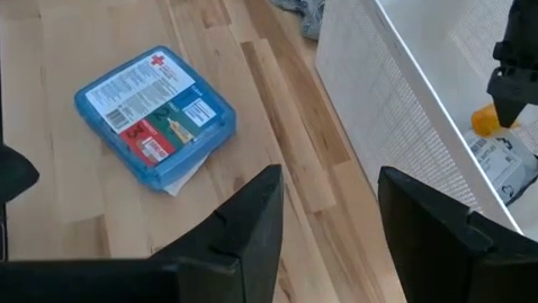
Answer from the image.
width check, the first-aid box vs 30cm: is it wider
Answer: no
Depth-wise, the first-aid box or the basket: which comes first?
Answer: the first-aid box
